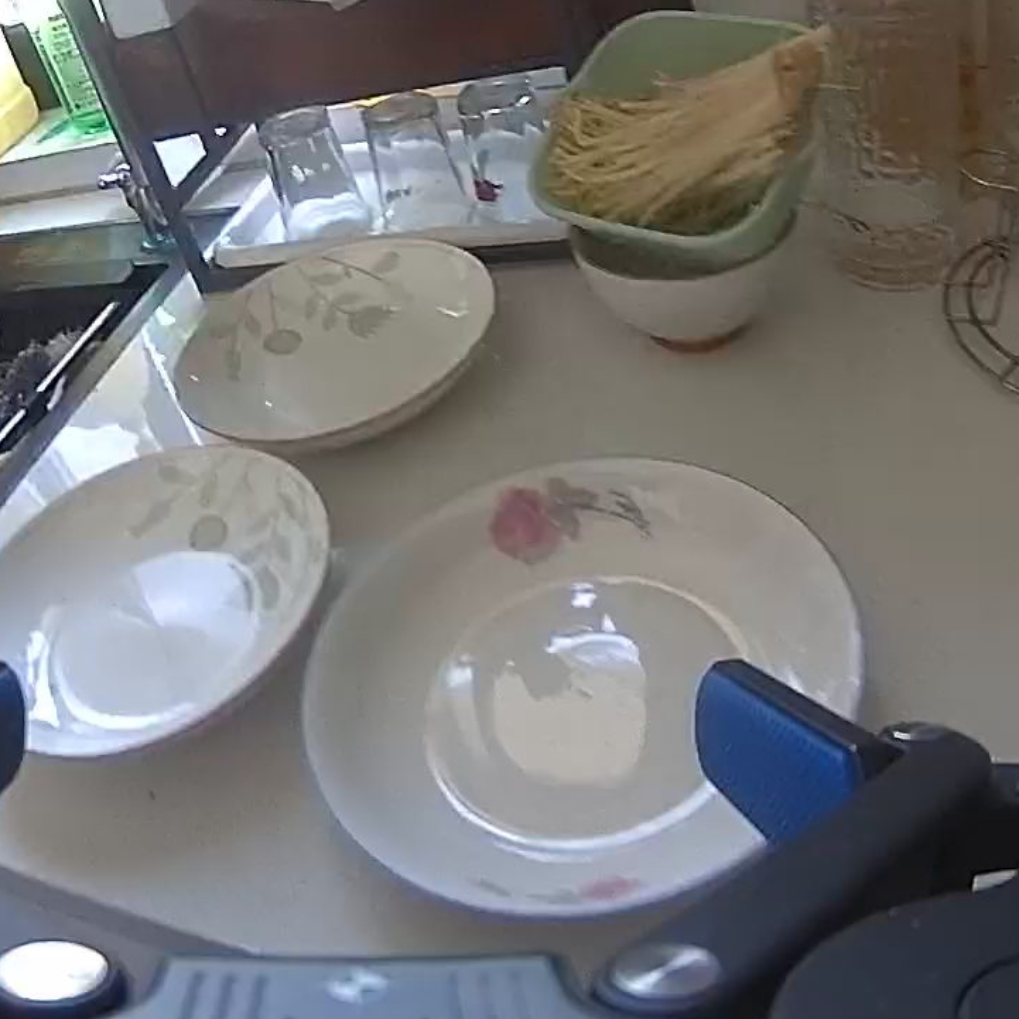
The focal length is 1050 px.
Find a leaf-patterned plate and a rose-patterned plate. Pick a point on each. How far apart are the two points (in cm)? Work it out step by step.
Leaf-patterned plate: at (341, 345), depth ~ 61.3 cm
Rose-patterned plate: at (505, 677), depth ~ 39.3 cm
Gap in the image plane ~ 15.7 cm
Depth gap = 61.3 - 39.3 = 22.0 cm
Total distance = sqrt(gap in the image plane**2 + depth gap**2) = sqrt(15.7**2 + 22.0**2) = 27.0 cm
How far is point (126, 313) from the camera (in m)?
0.779
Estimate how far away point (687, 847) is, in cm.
30.3
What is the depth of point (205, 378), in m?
0.595
